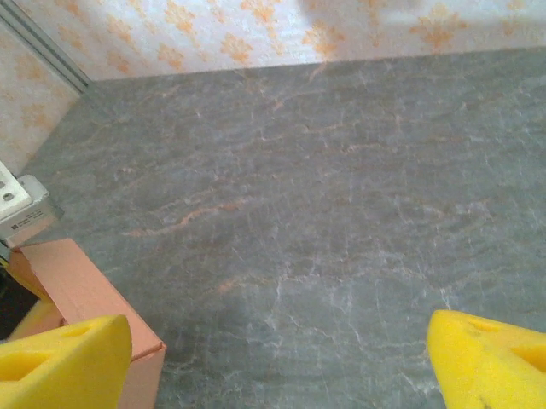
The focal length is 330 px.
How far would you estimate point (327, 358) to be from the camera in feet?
0.915

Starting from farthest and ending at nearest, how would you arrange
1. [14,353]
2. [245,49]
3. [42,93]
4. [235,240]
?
1. [42,93]
2. [245,49]
3. [235,240]
4. [14,353]

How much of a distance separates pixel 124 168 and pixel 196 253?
0.231 metres

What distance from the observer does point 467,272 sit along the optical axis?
10.80 inches

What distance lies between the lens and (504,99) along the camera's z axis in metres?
0.345

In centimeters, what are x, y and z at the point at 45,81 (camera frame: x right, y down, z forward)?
(-48.0, -25.1, 68.7)

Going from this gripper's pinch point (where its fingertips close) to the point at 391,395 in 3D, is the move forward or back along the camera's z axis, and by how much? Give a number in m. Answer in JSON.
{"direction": "forward", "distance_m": 0.157}

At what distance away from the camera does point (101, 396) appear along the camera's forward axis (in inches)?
3.15

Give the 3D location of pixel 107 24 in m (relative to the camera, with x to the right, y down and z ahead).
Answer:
(-0.292, -0.306, 0.569)

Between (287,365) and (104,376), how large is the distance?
235mm

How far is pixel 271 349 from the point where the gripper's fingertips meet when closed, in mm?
228

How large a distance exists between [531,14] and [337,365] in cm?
39.8

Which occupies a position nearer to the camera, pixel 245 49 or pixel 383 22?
pixel 383 22

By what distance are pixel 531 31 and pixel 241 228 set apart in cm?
38.1

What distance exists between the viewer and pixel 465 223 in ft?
0.967

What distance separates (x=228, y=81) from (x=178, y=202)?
0.229m

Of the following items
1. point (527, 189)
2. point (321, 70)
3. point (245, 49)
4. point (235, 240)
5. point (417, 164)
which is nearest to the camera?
point (527, 189)

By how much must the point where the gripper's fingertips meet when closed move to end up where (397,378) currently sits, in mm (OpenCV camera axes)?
(92, 101, 161)

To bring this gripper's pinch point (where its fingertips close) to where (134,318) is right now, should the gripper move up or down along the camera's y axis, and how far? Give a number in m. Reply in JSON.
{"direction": "down", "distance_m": 0.044}

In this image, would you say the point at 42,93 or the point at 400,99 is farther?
the point at 42,93

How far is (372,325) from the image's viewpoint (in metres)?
0.280

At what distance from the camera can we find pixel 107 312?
223mm

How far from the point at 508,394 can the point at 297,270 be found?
26.9 centimetres

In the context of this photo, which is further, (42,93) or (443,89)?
(42,93)

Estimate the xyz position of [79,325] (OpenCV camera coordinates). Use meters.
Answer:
(-0.049, 0.031, 0.083)

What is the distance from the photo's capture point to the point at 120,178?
51.3cm

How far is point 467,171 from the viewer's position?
319 millimetres
